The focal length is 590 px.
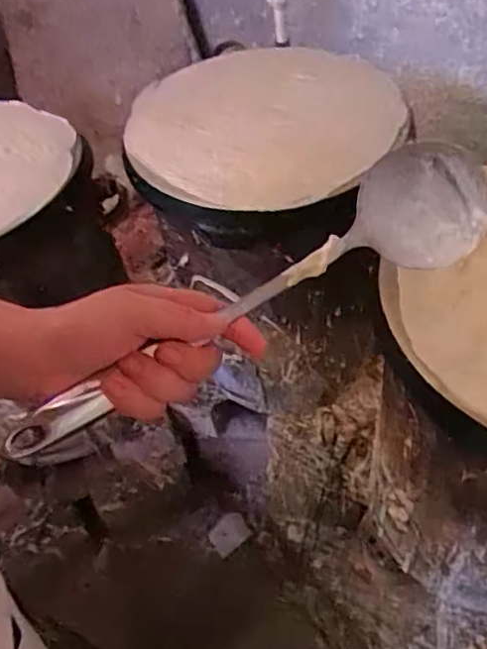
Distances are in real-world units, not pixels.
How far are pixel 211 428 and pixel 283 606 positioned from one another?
0.418m

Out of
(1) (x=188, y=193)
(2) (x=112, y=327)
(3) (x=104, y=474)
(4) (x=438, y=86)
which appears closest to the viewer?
(2) (x=112, y=327)

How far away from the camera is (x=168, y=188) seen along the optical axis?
0.737 metres

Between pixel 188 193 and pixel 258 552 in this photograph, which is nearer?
pixel 188 193

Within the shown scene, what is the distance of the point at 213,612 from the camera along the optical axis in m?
1.276

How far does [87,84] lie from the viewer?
1809mm

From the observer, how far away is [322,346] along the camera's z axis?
90.9 centimetres

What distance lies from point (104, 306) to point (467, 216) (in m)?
0.267

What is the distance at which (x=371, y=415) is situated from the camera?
3.320 feet

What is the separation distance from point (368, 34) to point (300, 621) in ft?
4.134

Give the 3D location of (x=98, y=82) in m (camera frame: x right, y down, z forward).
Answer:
(-0.433, -0.732, 1.811)

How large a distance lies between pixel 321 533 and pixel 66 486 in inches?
20.90

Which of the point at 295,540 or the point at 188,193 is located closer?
the point at 188,193

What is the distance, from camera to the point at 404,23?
1.176 meters

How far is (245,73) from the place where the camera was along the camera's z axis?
899 mm

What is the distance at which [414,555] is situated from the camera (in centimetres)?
81.0

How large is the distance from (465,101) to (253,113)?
51.9cm

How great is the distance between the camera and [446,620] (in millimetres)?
828

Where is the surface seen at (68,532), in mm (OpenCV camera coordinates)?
(-350, 422, 1242)

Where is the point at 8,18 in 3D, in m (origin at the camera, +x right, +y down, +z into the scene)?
(-0.701, -0.922, 1.822)

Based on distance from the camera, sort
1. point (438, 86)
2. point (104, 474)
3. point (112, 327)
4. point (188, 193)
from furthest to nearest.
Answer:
point (104, 474) → point (438, 86) → point (188, 193) → point (112, 327)

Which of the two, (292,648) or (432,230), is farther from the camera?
(292,648)

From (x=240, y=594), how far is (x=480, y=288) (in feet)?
3.204
